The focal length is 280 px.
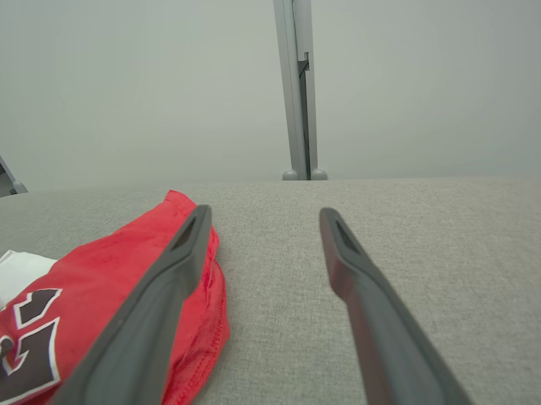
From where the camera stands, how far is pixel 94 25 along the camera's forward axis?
592 millimetres

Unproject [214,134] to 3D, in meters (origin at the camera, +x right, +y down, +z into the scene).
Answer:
(-0.135, -0.166, 0.671)

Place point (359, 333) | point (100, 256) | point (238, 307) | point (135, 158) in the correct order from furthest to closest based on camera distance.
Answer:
point (135, 158), point (100, 256), point (238, 307), point (359, 333)

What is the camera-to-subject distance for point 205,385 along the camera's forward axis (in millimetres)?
162

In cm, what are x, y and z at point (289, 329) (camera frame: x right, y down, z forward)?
(1.3, 8.5, 18.5)

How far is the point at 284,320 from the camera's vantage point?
0.627 feet

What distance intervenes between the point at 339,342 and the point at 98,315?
153 millimetres

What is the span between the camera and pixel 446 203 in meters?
0.289

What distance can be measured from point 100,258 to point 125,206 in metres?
0.169

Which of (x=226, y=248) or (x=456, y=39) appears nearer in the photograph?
(x=226, y=248)

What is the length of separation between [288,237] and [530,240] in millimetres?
206

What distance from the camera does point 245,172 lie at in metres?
0.709

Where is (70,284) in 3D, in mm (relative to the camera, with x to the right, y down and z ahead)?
(-139, 57, 189)

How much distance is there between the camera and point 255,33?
21.12 inches

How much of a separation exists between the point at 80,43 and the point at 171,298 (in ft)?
2.611

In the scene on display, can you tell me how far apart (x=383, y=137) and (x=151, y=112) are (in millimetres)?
549

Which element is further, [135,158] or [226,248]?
[135,158]

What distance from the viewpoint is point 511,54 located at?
465mm

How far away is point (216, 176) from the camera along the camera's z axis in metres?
0.732

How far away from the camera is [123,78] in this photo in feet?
2.118

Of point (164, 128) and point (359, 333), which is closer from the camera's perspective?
point (359, 333)

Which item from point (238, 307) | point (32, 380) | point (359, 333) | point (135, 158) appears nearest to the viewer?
point (359, 333)

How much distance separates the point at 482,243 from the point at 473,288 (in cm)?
5.7
